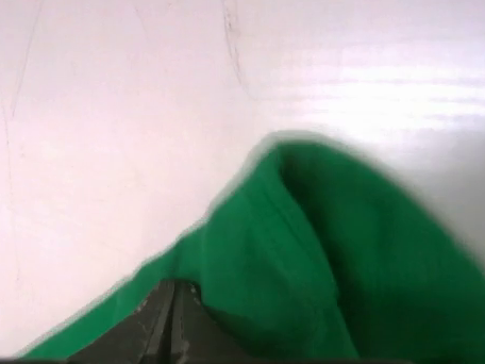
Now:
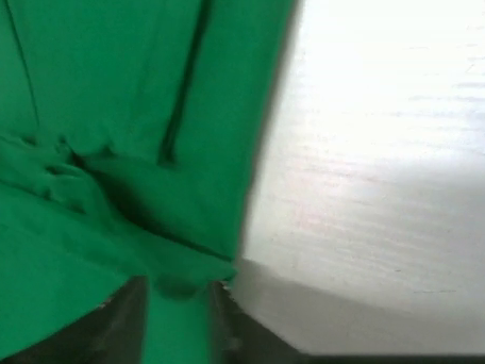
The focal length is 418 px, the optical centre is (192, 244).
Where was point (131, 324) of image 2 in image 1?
on the gripper
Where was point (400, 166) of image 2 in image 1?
out of view
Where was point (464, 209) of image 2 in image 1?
out of view
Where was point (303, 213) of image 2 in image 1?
out of view
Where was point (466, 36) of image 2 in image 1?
out of view
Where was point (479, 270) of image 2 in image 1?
out of view
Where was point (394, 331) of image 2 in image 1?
out of view
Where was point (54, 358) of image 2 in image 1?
on the gripper
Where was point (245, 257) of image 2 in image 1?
out of view
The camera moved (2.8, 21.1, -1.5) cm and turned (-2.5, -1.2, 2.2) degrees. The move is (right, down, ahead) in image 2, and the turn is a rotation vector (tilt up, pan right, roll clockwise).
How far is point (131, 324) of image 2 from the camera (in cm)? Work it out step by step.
In image 1: it moves with the camera, so can't triangulate
Estimated depth ≈ 11.6 cm
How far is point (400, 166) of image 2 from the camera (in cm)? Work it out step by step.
In image 1: out of view, so can't triangulate
Estimated depth ≈ 15.0 cm
